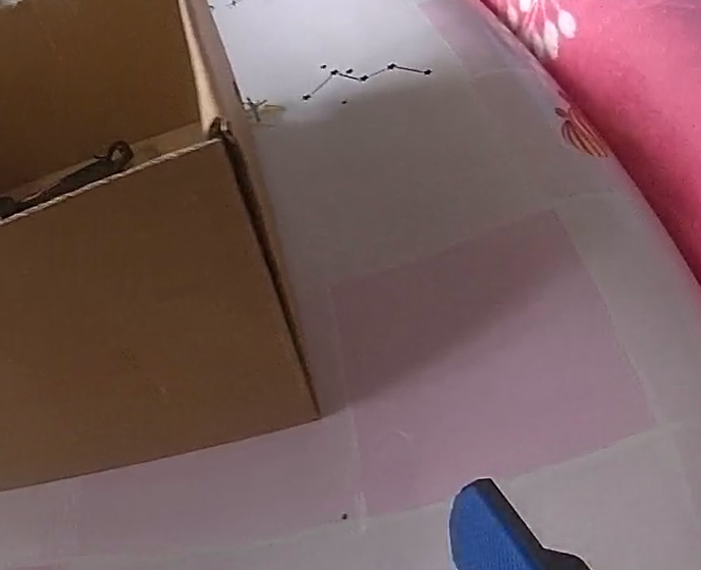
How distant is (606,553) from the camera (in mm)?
157

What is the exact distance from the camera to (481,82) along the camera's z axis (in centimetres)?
31.1

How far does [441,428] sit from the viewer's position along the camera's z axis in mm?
195

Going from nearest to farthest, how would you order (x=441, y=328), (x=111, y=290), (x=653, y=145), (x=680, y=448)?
1. (x=111, y=290)
2. (x=680, y=448)
3. (x=441, y=328)
4. (x=653, y=145)

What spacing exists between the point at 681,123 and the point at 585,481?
0.571 ft

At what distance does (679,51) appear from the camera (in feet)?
0.894

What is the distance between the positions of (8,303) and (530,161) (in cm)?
21.7

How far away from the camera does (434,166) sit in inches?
10.91

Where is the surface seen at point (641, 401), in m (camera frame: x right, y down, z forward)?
(0.096, 0.035, 0.186)

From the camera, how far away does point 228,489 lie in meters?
0.192

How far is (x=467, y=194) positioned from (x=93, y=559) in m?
0.202

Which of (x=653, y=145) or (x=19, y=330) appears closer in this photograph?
(x=19, y=330)

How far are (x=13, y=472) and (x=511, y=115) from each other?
26.5 centimetres

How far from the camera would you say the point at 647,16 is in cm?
29.7

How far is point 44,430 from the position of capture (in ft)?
0.578

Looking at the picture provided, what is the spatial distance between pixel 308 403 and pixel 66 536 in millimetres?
95

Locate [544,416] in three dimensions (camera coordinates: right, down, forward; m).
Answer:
(0.063, 0.040, 0.190)

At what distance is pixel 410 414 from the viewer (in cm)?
20.1

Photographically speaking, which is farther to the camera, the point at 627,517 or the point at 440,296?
the point at 440,296

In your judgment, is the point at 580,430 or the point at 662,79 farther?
the point at 662,79

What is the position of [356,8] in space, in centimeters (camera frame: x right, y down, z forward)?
(1.1, -18.5, 39.6)

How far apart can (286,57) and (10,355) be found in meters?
0.291

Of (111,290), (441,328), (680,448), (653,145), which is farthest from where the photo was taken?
(653,145)
